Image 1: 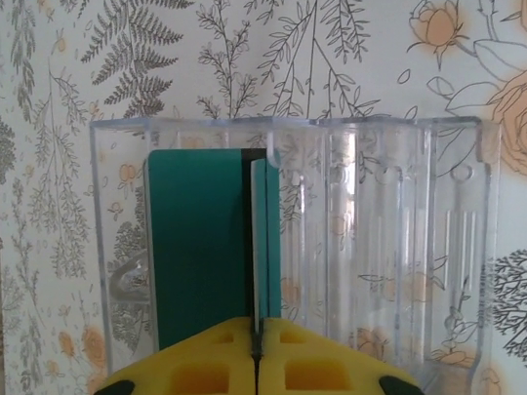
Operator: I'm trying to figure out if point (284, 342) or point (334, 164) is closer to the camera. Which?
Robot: Point (284, 342) sits closer.
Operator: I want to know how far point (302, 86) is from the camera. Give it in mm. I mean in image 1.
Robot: 178 millimeters, roughly.
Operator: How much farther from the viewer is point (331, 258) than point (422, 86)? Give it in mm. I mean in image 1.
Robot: Point (331, 258) is 27 millimeters farther back.
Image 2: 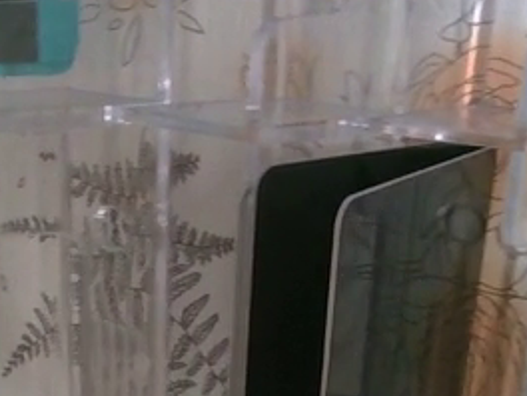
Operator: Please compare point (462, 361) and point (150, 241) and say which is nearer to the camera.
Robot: Point (462, 361).
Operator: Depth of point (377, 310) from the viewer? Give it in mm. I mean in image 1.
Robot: Roughly 171 millimeters.
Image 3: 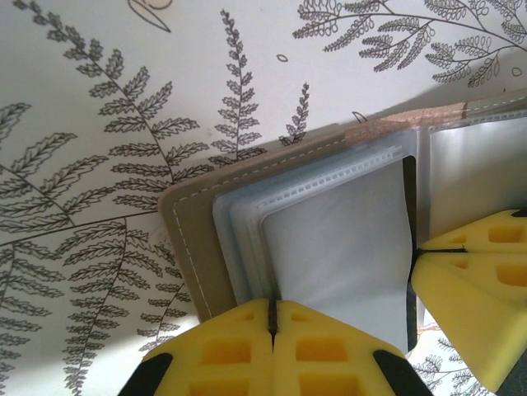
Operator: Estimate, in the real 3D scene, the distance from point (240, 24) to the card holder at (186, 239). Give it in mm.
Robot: 57 millimeters or so.
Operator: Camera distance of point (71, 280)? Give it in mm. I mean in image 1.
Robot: Estimated at 292 millimeters.
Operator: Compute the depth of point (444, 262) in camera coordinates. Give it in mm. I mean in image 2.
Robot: 119 millimeters from the camera.
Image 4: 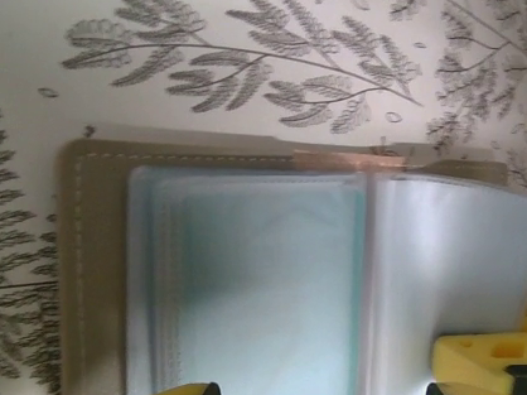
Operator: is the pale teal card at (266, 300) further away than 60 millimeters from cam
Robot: Yes.
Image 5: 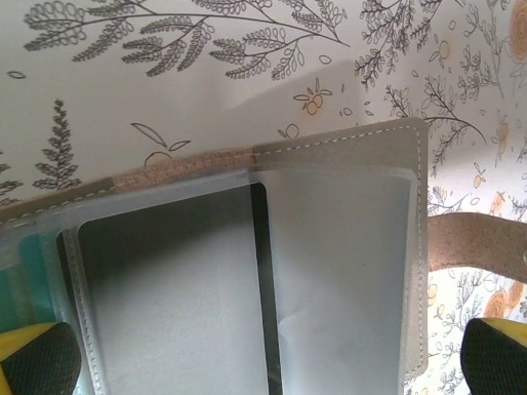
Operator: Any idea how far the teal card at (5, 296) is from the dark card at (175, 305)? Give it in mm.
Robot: roughly 41 millimeters
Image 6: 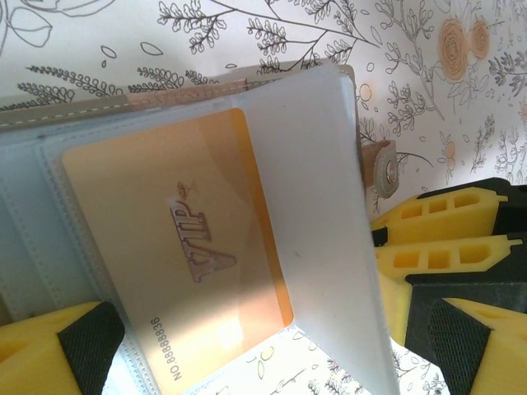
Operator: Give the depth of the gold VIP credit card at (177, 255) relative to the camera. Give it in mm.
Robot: 103 millimeters or so.
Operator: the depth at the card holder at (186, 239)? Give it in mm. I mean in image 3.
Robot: 88 millimeters, roughly.
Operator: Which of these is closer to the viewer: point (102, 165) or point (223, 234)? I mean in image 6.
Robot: Closer: point (102, 165)
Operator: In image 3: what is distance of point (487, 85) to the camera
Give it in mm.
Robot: It's about 120 millimeters away.
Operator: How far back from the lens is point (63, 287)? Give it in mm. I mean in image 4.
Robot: Looks like 109 millimeters.
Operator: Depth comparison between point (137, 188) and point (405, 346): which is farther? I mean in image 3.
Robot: That would be point (405, 346).
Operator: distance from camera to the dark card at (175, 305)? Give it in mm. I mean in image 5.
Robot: 110 millimeters or so.
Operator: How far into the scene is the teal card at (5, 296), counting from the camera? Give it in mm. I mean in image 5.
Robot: Roughly 90 millimeters.
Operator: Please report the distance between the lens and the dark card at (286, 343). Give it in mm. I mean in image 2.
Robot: It's roughly 94 millimeters from the lens.
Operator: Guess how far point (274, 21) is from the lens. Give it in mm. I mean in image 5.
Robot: Somewhere near 131 millimeters.
